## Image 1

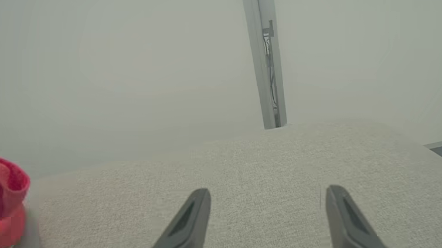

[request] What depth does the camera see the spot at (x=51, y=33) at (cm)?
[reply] Roughly 70.2 centimeters.
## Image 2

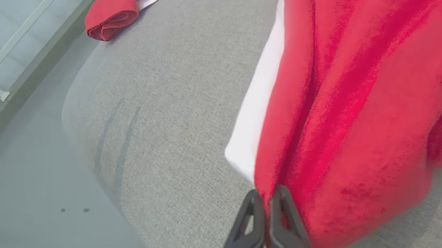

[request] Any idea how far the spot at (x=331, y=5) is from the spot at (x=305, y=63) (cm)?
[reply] About 4.0 centimeters, straight-line.
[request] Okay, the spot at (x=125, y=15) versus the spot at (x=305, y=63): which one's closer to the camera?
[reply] The spot at (x=305, y=63) is closer to the camera.
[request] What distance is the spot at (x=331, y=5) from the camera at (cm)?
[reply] Estimated at 15.8 centimeters.
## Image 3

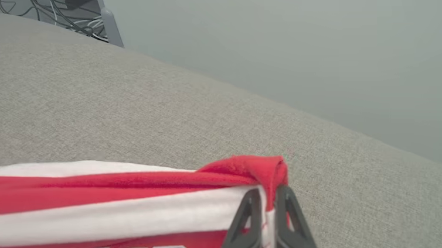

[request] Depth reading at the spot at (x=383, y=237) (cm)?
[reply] I'd estimate 15.7 centimeters.
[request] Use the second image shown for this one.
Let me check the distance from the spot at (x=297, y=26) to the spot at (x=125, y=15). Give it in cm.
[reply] About 30.4 centimeters apart.
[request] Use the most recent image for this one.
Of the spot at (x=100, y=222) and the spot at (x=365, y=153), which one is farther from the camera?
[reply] The spot at (x=365, y=153) is the farther one.
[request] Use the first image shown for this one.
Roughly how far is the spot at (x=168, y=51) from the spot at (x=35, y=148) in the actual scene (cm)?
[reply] roughly 41.7 centimeters
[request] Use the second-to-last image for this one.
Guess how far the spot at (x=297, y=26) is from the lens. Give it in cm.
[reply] Maybe 16.5 centimeters.
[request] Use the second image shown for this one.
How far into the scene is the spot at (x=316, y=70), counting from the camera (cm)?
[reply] Depth: 14.2 centimeters.
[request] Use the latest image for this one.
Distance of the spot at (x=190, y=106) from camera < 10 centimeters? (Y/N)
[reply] N
